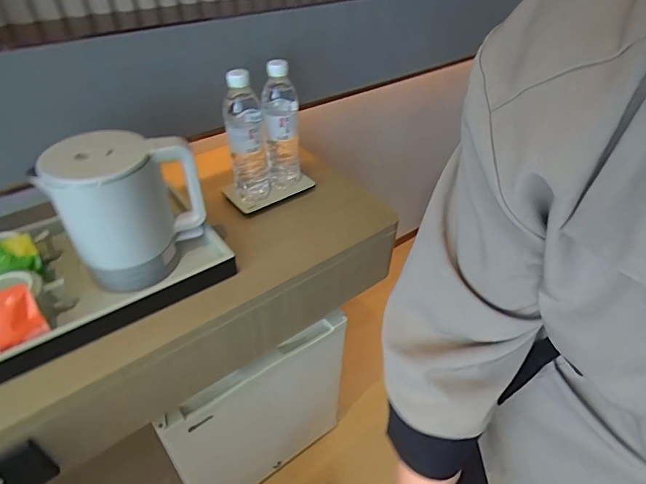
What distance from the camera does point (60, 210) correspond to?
499 mm

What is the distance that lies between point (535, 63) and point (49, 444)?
632 mm

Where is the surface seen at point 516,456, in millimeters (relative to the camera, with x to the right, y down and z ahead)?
(224, 248, 478)

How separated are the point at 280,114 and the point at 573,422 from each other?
612 millimetres

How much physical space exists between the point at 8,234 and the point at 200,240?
0.261 m

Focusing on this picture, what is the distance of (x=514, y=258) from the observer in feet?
0.915

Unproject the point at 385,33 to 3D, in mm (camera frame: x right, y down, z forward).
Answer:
(138, -457, 905)

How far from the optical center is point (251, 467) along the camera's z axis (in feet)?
3.231

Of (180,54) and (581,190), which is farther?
(180,54)

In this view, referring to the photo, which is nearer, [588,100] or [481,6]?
[588,100]

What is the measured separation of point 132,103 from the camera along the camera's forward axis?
30.93 inches

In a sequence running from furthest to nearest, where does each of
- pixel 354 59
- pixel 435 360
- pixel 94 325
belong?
pixel 354 59
pixel 94 325
pixel 435 360

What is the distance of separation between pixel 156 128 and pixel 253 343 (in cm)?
52.7

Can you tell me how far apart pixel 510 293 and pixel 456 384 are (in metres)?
0.109

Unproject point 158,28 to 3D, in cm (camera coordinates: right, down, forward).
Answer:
(-24.1, -31.3, 60.4)

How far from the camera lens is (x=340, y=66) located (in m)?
0.851

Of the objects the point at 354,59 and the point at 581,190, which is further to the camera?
the point at 354,59

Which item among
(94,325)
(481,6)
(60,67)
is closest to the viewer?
(94,325)

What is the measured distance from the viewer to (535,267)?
277 mm

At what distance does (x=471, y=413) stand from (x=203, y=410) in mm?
489

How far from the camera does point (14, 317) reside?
1.610 ft

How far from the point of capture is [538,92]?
0.205 meters

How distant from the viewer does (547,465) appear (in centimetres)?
44.9
